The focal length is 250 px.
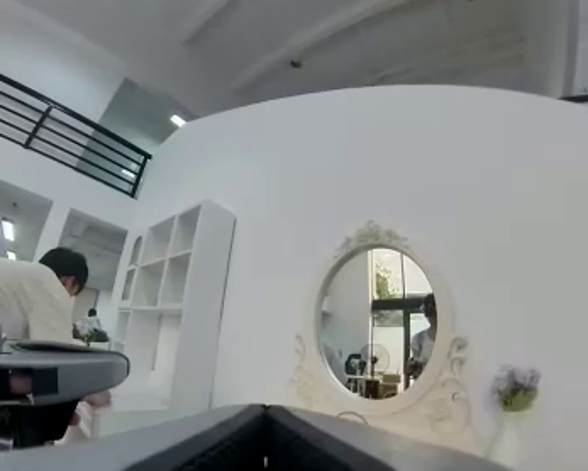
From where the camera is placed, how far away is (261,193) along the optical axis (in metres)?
1.571

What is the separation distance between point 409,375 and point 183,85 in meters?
5.736

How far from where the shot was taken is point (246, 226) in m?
1.530

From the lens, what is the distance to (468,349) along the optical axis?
68.1 centimetres

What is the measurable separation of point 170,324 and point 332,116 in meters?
1.728

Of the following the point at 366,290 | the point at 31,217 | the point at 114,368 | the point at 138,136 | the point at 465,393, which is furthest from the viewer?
the point at 138,136

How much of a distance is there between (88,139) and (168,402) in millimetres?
3736

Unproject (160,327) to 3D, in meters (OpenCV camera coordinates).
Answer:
(-0.977, 0.659, 1.630)

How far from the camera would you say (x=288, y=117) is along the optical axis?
69.51 inches

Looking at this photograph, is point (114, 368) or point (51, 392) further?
point (114, 368)

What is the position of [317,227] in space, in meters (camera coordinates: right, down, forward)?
(0.113, -0.037, 1.220)

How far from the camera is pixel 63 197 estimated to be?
2333 millimetres

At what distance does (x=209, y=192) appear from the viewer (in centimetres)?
196.9

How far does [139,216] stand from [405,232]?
295.3 centimetres

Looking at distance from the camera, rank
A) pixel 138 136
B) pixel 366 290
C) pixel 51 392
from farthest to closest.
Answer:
pixel 138 136, pixel 366 290, pixel 51 392

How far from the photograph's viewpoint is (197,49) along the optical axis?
14.091ft

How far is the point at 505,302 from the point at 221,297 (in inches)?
51.46

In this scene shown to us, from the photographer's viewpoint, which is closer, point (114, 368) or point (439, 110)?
point (114, 368)

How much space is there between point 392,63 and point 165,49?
163.76 inches

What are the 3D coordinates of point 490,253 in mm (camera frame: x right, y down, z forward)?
(669, 41, 770)

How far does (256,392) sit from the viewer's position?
1017 millimetres

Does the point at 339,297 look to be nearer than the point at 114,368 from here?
No

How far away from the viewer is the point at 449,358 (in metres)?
0.690
